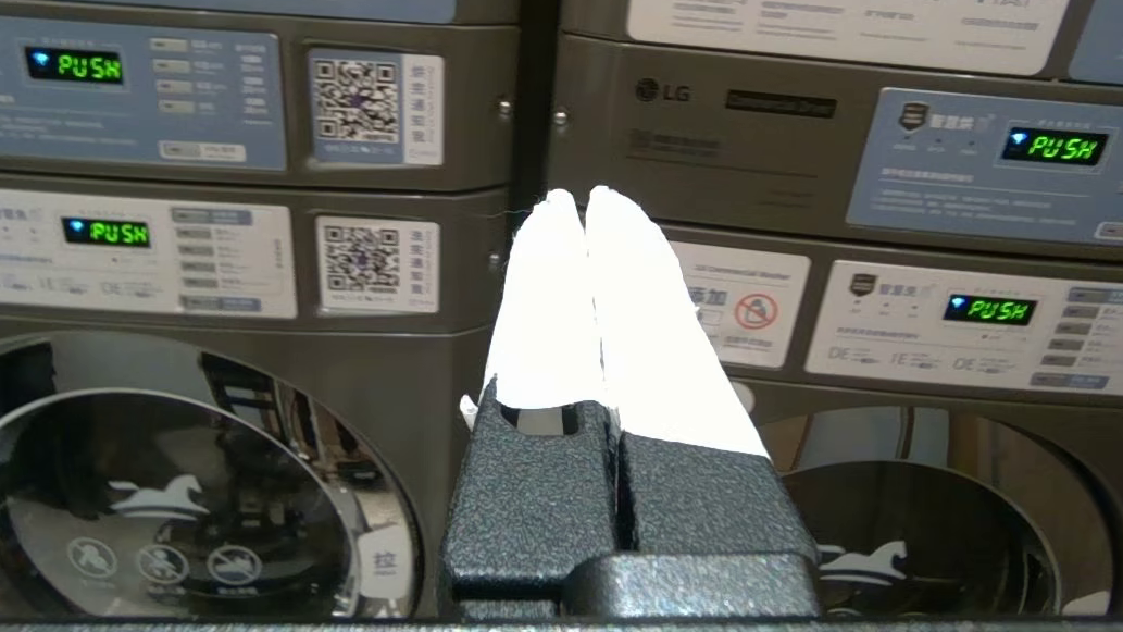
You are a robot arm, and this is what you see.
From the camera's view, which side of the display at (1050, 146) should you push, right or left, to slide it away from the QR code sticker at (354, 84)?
Left
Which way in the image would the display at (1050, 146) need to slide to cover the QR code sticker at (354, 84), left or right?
Left
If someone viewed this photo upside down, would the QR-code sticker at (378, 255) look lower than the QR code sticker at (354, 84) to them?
No
